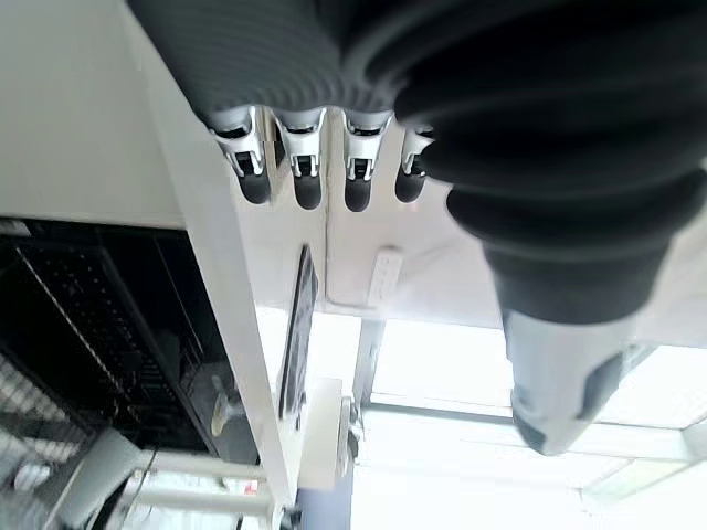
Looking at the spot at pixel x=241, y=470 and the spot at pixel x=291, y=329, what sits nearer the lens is the spot at pixel x=291, y=329.
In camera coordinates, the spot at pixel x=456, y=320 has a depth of 114.1 cm.
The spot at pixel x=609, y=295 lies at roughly 6.5 cm from the camera.
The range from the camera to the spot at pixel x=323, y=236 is 68.4 cm.
